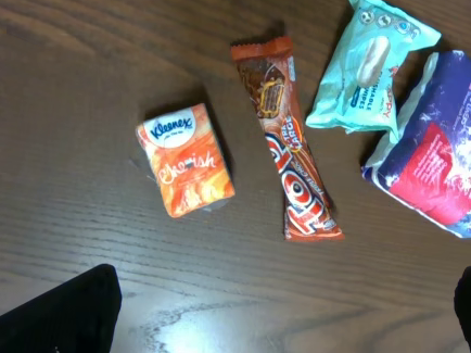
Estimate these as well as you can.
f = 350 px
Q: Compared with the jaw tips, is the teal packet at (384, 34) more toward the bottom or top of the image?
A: Top.
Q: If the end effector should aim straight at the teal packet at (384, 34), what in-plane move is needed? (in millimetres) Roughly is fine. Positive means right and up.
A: (+78, +39)
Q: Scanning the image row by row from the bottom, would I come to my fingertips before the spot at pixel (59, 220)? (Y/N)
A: Y.
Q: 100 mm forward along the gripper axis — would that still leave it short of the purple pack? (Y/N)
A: Y.
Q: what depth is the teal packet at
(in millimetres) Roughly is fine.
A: 283
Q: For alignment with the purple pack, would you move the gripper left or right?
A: right
